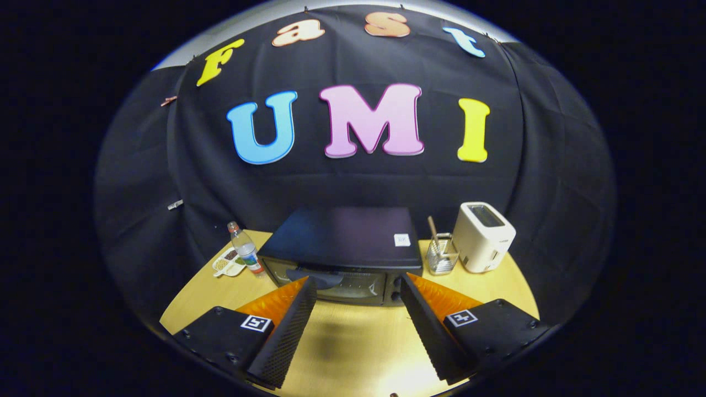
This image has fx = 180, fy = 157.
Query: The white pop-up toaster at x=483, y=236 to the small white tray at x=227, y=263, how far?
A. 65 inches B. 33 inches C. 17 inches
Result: B. 33 inches
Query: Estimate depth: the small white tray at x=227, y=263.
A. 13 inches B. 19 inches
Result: B. 19 inches
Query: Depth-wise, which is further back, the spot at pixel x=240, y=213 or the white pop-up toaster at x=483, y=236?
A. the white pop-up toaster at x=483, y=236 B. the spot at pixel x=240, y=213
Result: B. the spot at pixel x=240, y=213
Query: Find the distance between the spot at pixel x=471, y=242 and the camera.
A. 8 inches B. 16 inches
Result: B. 16 inches
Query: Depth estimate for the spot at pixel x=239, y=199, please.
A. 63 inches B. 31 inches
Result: B. 31 inches
